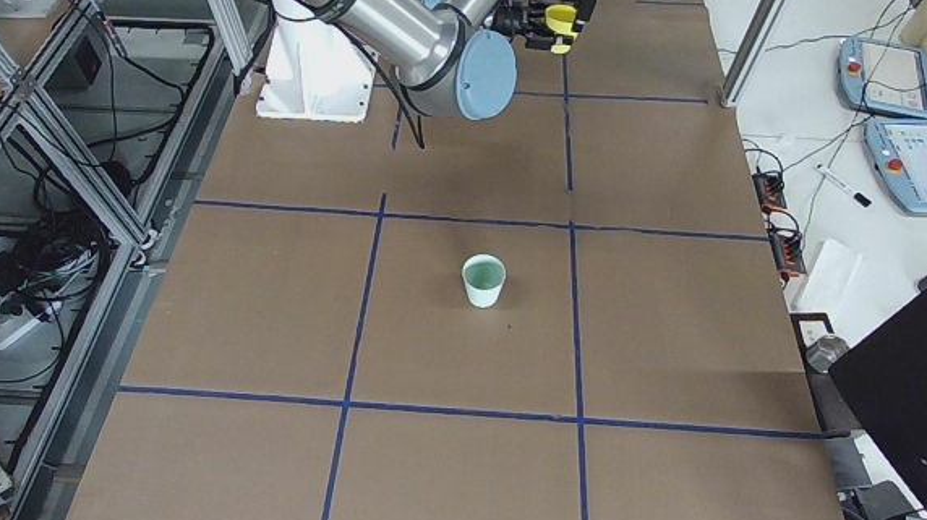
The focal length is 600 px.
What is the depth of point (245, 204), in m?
1.267
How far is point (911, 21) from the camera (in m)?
1.726
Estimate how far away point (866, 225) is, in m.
1.363
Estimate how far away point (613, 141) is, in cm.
138.0
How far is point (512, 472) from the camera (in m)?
0.957
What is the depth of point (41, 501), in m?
1.725
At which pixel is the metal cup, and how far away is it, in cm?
(825, 349), 109.6 cm
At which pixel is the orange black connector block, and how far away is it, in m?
(785, 234), 1.297 m
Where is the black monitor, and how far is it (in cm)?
(914, 378), 82.3 cm
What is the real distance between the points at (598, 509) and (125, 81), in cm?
258.4
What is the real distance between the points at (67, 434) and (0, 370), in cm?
28.2
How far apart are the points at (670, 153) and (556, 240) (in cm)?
36.6
